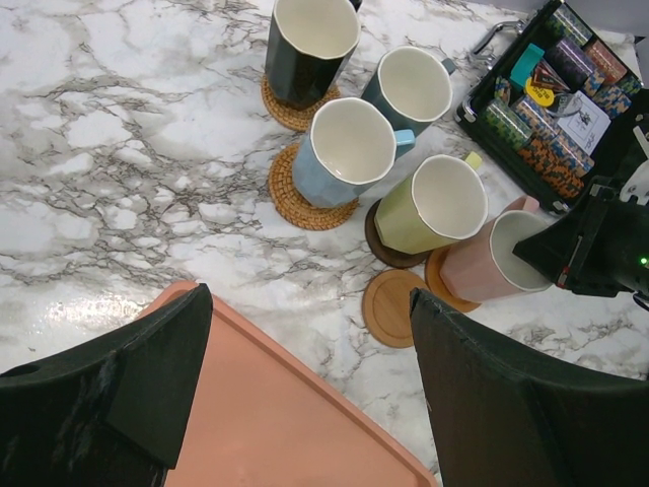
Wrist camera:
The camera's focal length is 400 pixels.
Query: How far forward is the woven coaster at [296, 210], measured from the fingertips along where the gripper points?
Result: ~9.3 in
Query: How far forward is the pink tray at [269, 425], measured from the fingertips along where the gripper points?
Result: ~1.3 in
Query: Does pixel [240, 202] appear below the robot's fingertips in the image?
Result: no
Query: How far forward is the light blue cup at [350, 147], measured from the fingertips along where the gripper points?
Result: ~9.4 in
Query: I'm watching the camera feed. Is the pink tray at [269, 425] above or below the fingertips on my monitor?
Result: below
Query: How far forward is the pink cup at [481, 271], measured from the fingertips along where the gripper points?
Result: ~6.0 in
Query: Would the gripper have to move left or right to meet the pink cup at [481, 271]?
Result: right
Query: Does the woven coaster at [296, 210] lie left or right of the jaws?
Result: left
